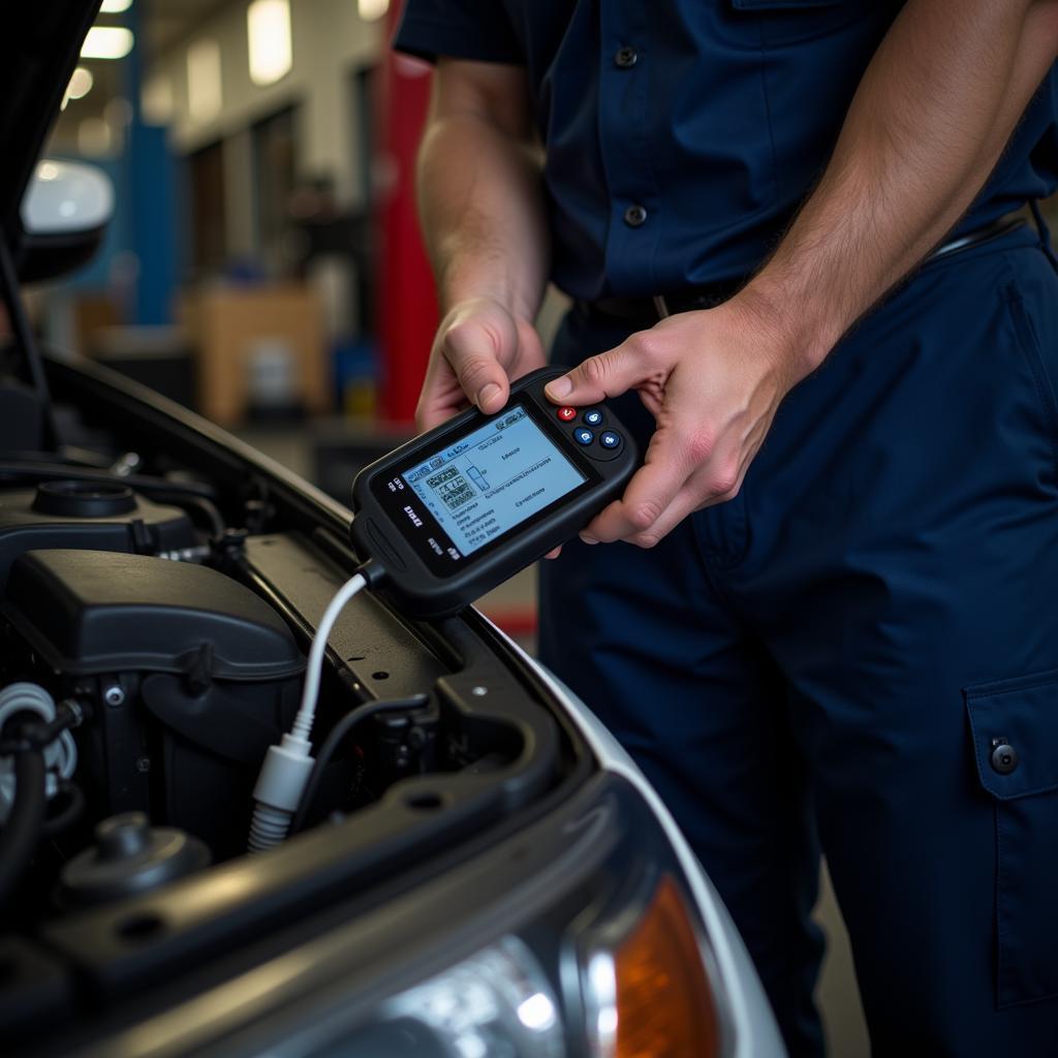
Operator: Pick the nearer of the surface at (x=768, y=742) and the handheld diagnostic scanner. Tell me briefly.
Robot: The handheld diagnostic scanner.
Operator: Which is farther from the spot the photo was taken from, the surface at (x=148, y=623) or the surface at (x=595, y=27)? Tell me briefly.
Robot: The surface at (x=595, y=27) is more distant.
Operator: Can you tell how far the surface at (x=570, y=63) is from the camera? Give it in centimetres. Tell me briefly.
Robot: It's 117.6 centimeters away.
